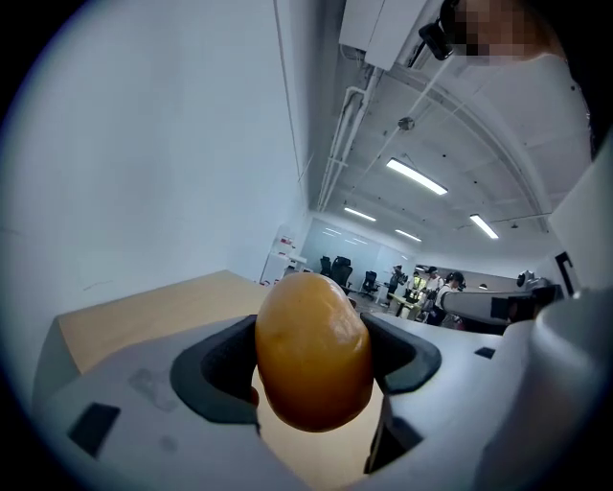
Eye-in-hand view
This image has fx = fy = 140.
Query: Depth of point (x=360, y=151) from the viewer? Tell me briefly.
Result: The depth is 9.1 feet.
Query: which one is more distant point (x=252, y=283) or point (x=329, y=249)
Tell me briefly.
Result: Point (x=329, y=249) is farther.
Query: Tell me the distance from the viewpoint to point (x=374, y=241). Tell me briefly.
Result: Its depth is about 15.2 feet.
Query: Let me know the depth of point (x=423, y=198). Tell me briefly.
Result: Roughly 10.7 feet.
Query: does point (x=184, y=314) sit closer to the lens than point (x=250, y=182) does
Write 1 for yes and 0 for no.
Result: 1
